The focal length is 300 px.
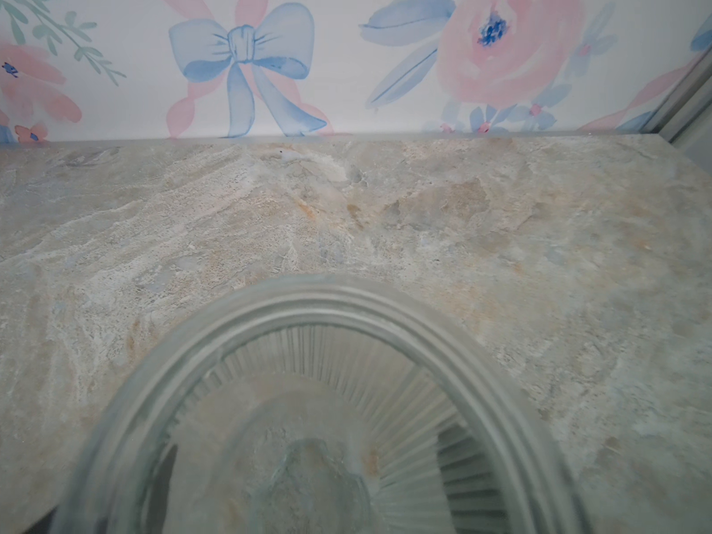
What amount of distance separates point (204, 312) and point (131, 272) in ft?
0.235

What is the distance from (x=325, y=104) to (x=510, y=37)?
0.201 m

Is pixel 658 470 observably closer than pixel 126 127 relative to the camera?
Yes

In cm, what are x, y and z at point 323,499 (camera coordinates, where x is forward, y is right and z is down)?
(15.1, -1.7, 11.0)

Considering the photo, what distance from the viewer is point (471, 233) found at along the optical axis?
277 mm

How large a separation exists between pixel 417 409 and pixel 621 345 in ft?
0.496

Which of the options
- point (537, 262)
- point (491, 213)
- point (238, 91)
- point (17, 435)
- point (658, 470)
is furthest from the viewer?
point (238, 91)

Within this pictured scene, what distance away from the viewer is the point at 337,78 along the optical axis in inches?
13.13

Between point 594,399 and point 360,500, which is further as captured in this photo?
point 594,399

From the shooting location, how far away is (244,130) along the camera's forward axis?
1.143 feet

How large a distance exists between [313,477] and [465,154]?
0.323 meters

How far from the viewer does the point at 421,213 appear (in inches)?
11.22

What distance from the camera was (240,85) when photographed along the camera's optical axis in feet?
1.036

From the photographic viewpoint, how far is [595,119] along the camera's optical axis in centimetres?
43.2

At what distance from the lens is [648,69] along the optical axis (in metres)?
0.397

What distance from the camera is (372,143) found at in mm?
344

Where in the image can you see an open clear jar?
[318, 300]

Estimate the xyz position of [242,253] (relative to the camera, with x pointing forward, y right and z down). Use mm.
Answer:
(232, -94, -10)
